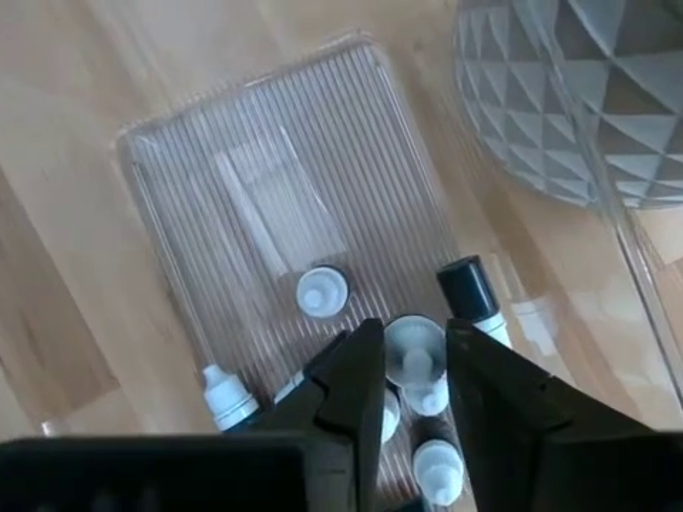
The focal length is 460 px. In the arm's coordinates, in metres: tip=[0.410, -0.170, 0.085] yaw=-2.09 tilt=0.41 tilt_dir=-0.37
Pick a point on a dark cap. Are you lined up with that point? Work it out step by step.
Dark cap: pixel (464, 285)
Where the gripper would land: (412, 309)
Gap right in the image ≈ 0.020 m
Gap up in the image ≈ 0.011 m
Image right, in the arm's axes = (cos(yaw), sin(yaw)) = (cos(-2.09), sin(-2.09)) = (-0.496, -0.868)
Image up, in the arm's axes = (-sin(yaw), cos(yaw)) = (0.868, -0.496)
Move = gap right · image right + gap up · image up = 0.020 · (-0.496, -0.868) + 0.011 · (0.868, -0.496) = (0.000, -0.023) m
New position = tip + move = (0.410, -0.170) + (0.000, -0.023) = (0.410, -0.193) m
Distance to move = √(0.000² + (-0.023)²) = 0.023 m
Lined up (within 0.02 m)? 0.023 ≥ 0.02, so no
